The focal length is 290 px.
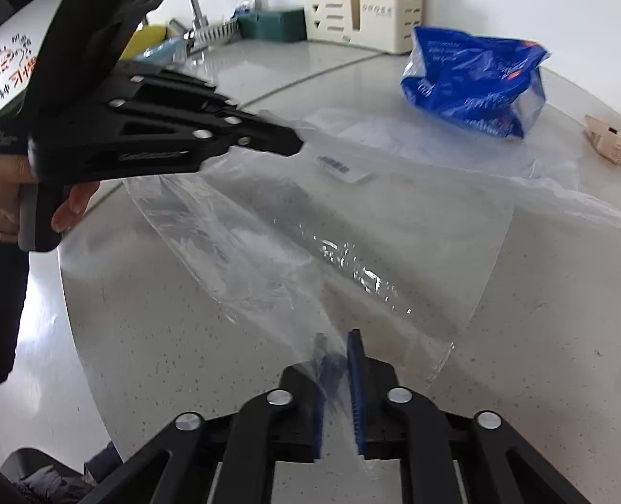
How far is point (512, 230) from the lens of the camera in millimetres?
160

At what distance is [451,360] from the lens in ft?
0.397

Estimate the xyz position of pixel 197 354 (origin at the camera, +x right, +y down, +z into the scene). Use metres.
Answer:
(-0.059, 0.052, 0.139)

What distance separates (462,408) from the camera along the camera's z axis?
10.7 centimetres

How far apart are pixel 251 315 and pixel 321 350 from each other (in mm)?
41

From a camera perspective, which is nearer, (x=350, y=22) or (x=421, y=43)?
(x=421, y=43)

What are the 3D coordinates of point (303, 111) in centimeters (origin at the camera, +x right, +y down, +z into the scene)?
(-0.9, -14.2, 27.3)

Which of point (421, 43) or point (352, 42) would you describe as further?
point (352, 42)

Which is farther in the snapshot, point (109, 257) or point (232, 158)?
point (232, 158)

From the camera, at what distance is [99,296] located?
6.63 inches

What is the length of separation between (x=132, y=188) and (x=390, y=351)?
25.4cm

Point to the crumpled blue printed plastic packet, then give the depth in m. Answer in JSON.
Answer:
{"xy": [471, 82], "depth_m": 0.210}

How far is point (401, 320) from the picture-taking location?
13.6 cm

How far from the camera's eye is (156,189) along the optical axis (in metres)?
0.224

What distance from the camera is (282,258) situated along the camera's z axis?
165 millimetres

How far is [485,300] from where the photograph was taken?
0.135 m

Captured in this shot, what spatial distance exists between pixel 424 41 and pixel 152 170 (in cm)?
27.8

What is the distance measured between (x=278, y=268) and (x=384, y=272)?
57 mm
